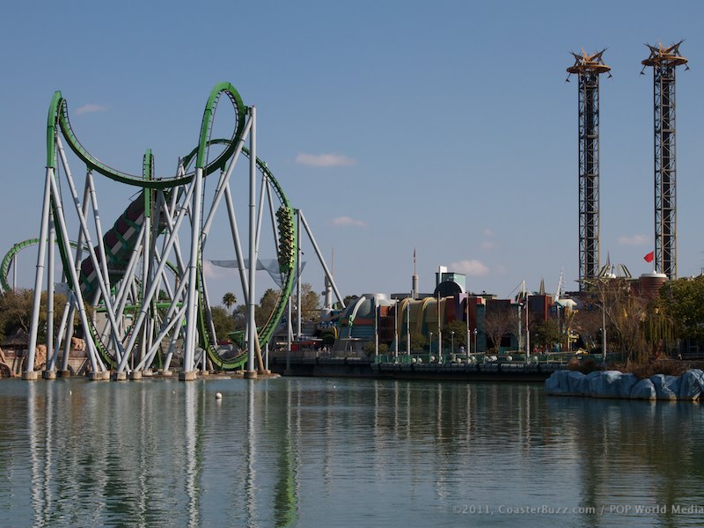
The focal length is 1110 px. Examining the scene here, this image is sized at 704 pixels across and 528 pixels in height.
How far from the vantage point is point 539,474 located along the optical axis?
26221 mm

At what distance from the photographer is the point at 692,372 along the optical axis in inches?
2173

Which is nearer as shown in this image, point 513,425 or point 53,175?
point 513,425

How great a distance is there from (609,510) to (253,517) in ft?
22.5

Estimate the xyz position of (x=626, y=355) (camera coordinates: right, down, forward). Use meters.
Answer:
(17.59, 5.85, 71.01)

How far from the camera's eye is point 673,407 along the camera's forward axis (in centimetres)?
5047

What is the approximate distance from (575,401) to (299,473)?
3267 cm

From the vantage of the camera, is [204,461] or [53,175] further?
[53,175]

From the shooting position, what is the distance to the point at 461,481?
82.0ft

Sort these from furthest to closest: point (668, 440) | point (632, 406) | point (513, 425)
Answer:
1. point (632, 406)
2. point (513, 425)
3. point (668, 440)

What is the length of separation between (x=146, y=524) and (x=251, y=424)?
20.2 m

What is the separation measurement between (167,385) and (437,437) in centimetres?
3723

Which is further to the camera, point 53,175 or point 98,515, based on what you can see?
point 53,175

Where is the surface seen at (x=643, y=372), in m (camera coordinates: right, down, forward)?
(15.23, 5.67, 57.75)

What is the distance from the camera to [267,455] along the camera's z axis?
98.2 feet

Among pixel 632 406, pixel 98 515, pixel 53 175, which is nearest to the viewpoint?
pixel 98 515

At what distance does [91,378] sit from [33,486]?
5454cm

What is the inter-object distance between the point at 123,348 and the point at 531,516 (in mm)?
59687

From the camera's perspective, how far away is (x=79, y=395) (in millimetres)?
57694

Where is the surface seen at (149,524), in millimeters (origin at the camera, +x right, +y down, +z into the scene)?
(-3633, 4674, 19783)

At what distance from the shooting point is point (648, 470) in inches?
1073

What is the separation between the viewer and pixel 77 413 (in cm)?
4480

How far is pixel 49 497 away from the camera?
2244 centimetres
